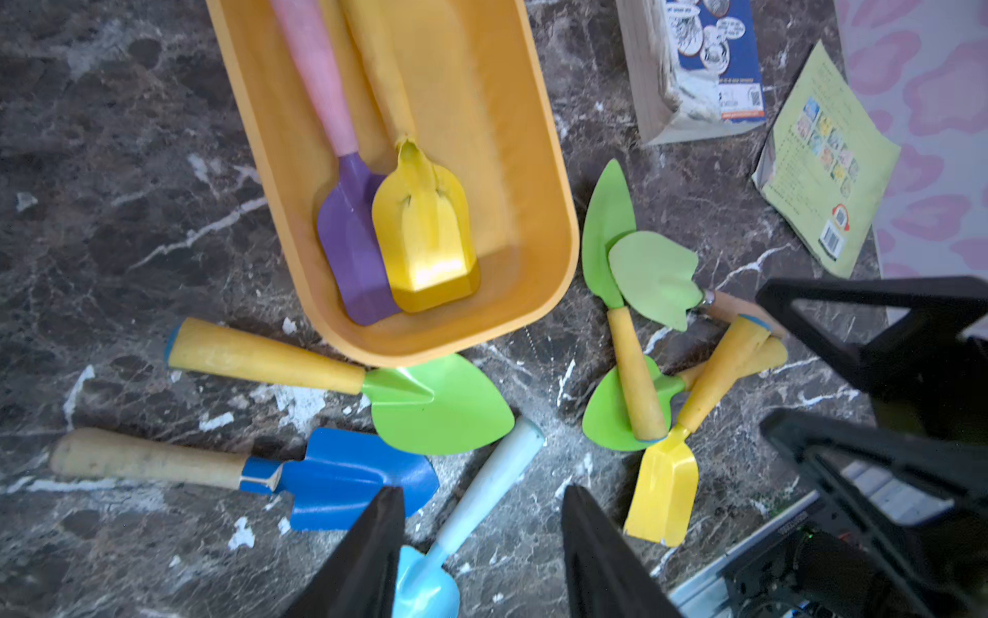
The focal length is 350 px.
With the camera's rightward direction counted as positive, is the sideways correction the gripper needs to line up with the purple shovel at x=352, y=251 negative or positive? negative
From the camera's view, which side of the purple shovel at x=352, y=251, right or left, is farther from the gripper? left
